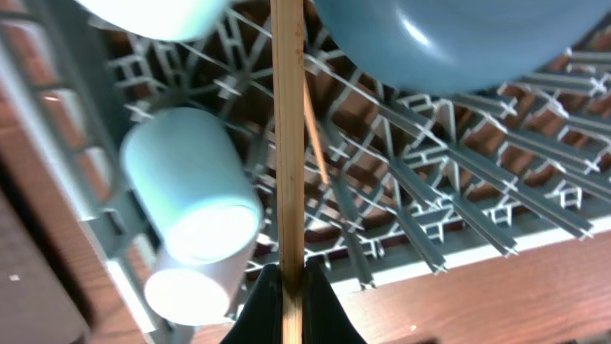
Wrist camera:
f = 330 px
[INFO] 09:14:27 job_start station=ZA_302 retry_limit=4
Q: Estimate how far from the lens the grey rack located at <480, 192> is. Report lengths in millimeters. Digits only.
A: 311
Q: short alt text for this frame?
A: Wooden stick in front of a dish rack
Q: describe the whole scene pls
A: A wooden stick runs down the middle of the view, close to the camera, with dark gripper tips at the bottom edge. Behind it is a metal wire rack on a brown wooden surface, holding pale cups and a big blue bowl. Another thin stick is visible in the rack.
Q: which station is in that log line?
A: ZA_302
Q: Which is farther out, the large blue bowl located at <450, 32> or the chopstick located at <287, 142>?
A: large blue bowl
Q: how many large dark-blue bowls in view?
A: One
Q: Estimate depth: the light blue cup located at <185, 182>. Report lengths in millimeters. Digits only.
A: 177
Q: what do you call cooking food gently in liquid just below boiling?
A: Simmering
